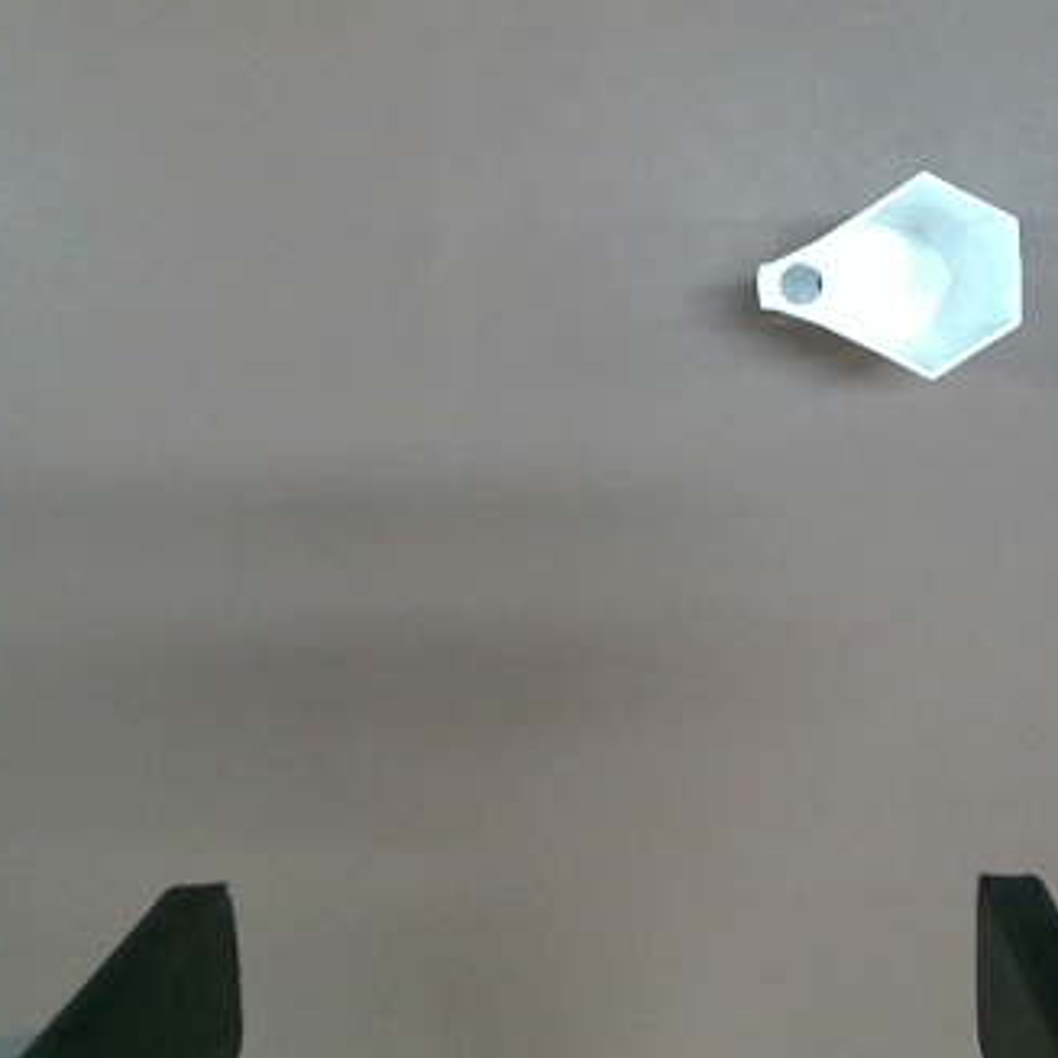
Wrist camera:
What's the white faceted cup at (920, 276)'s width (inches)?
3.9 inches
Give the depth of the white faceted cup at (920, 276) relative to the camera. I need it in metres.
0.591 metres
